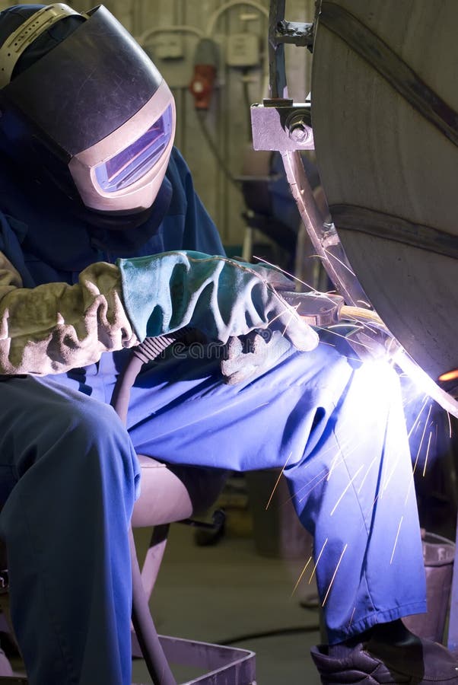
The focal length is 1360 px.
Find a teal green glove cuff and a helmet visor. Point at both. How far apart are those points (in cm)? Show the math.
Teal green glove cuff: at (206, 297), depth ≈ 190.0 cm
Helmet visor: at (136, 156), depth ≈ 213.4 cm
Difference in the image plane ≈ 25.6 cm
Depth difference = 213.4 - 190.0 = 23.4 cm
Distance = √(difference in the image plane² + depth difference²) = √(25.6² + 23.4²) = 34.7 cm
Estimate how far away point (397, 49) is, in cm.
154.2
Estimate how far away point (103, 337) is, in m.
1.89
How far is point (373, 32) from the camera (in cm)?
155.9
